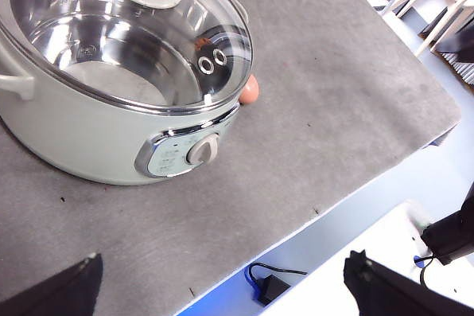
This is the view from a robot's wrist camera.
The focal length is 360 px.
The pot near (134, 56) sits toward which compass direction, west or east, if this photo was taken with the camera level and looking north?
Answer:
West
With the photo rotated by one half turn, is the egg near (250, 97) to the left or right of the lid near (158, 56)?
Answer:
Left
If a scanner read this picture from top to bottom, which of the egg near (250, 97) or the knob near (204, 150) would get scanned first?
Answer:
The egg
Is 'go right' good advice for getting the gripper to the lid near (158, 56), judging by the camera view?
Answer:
No
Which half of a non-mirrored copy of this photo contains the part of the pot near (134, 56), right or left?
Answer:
Left
